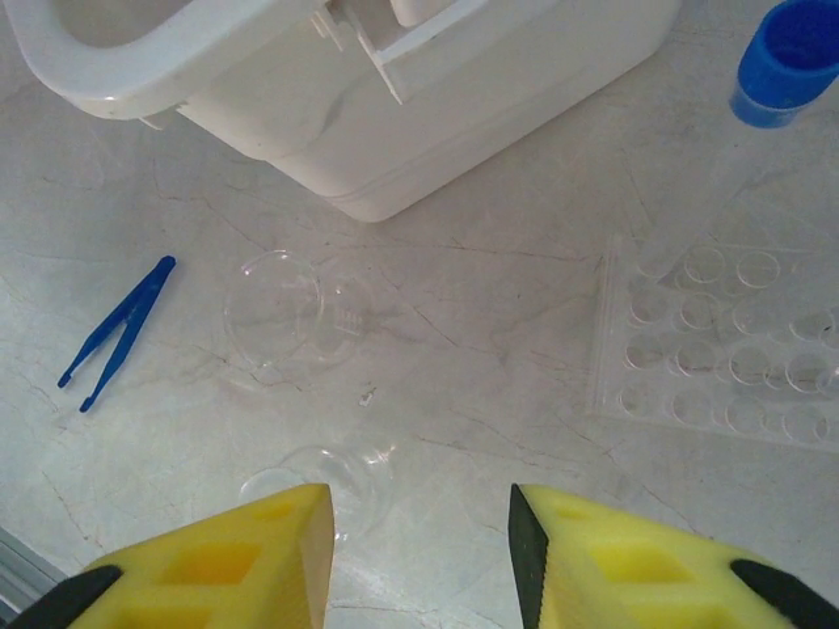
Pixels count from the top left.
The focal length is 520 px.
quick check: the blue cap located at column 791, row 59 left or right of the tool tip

Right, judging by the image.

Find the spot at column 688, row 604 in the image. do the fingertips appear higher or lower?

In the image, the fingertips appear higher than the spot at column 688, row 604.

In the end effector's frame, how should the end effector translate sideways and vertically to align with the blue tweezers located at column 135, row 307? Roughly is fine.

The gripper should go 17 cm left and 6 cm down.

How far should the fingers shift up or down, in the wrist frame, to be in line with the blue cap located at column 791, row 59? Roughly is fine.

You need 7 cm up.

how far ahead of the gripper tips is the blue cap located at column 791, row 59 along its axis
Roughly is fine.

About 3 cm.

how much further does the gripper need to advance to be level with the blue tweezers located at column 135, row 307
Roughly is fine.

21 cm more.

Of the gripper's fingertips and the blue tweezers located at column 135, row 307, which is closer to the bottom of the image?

The gripper's fingertips are closer to the bottom edge than the blue tweezers located at column 135, row 307.

